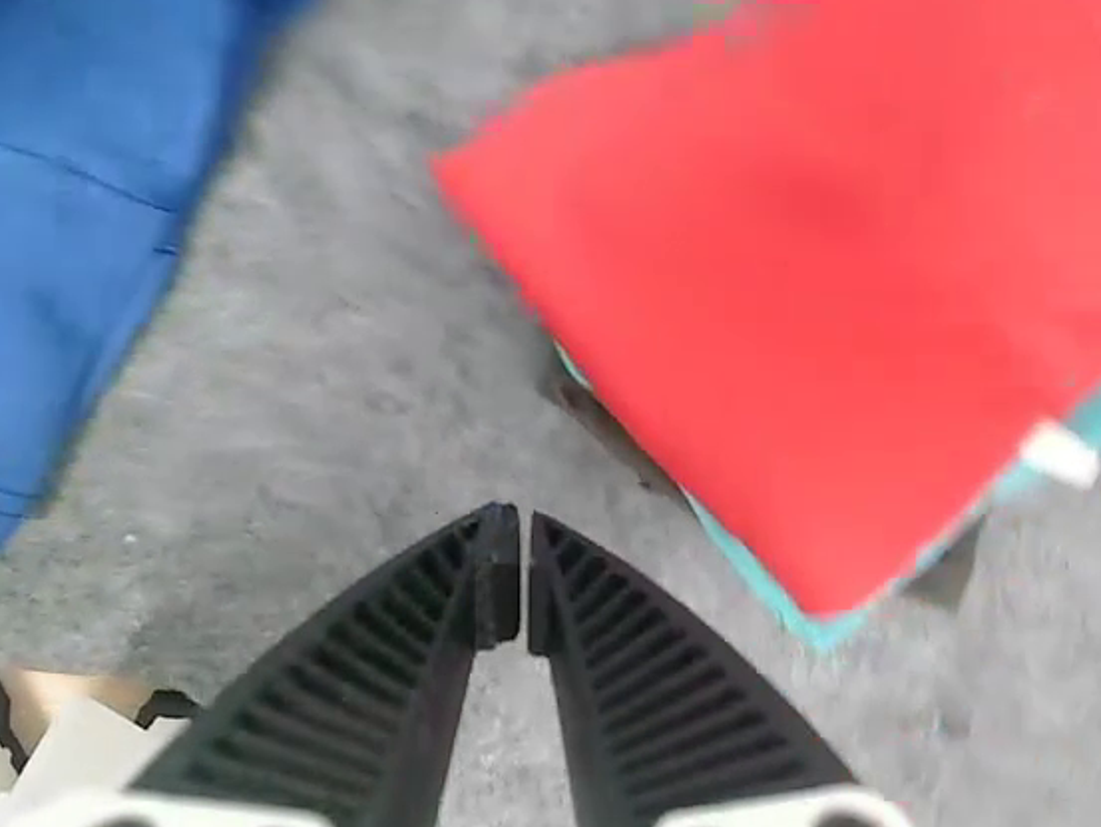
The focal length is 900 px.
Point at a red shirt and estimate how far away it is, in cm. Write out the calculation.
Position in the image: (865, 248)
Opposite edges: (739, 6), (1083, 485)
Size in the image = √((1083 − 739)² + (485 − 6)²) = 590 px
Physical size ≈ 14.2 cm
Distance from the camera = focal length × physical size / size in the image = 900 × 14.2 / 590 = 21.7 cm
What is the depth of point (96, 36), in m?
0.208
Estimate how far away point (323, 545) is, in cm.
26.4
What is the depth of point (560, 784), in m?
0.297
